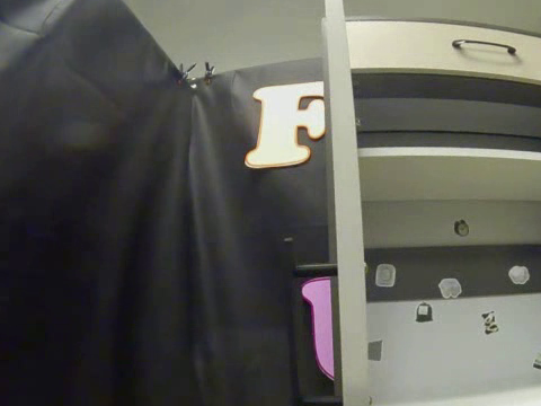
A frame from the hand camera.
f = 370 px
Query: Seen from the camera, which is farther off, the spot at 422,360 or the spot at 532,174?
A: the spot at 422,360
B: the spot at 532,174
Result: A
Query: Seen from the camera, which is farther off, the spot at 170,294 or the spot at 295,51?
A: the spot at 170,294
B: the spot at 295,51
Result: B
Query: Seen from the camera, which is farther off, the spot at 496,99 or the spot at 109,218?
A: the spot at 496,99
B: the spot at 109,218
Result: B
Query: what is distance of the spot at 540,349 to the camera
A: 1.784 m
B: 0.817 m
C: 0.553 m
D: 1.207 m
Result: C
Query: how far is the spot at 532,174 from the spot at 295,51 in real life
A: 0.480 m
B: 2.255 m
C: 0.804 m
D: 1.347 m
Result: C
Query: Now find how far the spot at 496,99 is from the spot at 422,360.
A: 1.288 m
B: 0.596 m
C: 0.128 m
D: 0.276 m
Result: B
